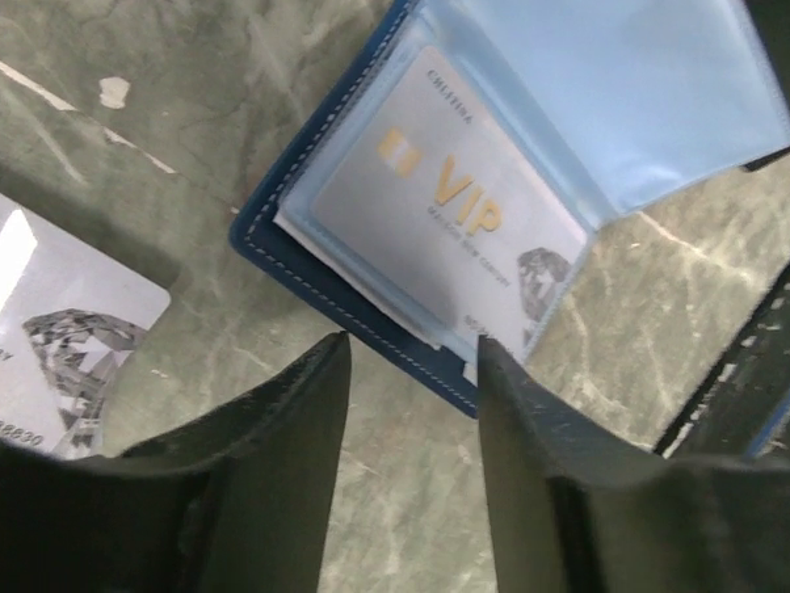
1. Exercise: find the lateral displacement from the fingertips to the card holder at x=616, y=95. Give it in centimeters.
5.8 right
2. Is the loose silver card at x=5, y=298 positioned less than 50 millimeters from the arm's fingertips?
Nope
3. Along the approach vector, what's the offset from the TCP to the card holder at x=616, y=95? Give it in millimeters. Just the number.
65
